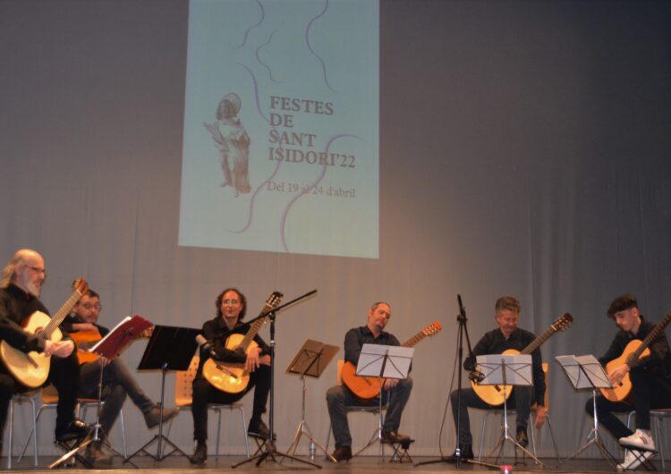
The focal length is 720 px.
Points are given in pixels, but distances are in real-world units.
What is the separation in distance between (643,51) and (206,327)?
595 cm

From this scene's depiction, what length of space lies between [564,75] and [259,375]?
4.85 metres

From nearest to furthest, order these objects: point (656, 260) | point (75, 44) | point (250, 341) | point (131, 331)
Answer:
point (131, 331), point (250, 341), point (75, 44), point (656, 260)

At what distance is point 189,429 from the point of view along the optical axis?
6.18 meters

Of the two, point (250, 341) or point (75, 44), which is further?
point (75, 44)

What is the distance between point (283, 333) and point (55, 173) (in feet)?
7.97

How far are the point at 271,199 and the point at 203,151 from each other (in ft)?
2.48

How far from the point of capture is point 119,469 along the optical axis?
4297 millimetres

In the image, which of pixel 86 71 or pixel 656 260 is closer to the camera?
pixel 86 71

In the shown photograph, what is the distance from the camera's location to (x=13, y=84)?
6.23 m

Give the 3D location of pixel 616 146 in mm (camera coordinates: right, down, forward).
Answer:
(3112, -1004, 7988)

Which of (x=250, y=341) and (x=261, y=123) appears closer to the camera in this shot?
(x=250, y=341)

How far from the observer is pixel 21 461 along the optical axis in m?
5.24

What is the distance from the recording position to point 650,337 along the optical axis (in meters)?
5.25

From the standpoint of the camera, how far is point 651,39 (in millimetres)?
8297

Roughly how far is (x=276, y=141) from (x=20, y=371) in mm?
3367

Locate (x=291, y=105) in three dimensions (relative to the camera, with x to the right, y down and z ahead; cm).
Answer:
(-42, -125, 691)

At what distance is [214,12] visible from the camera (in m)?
6.83

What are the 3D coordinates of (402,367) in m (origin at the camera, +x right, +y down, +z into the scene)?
(0.50, 0.97, 5.41)

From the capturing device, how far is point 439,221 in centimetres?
731

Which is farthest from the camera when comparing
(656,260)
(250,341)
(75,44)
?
(656,260)

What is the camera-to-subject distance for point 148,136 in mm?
6508

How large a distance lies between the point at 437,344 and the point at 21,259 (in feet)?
13.1
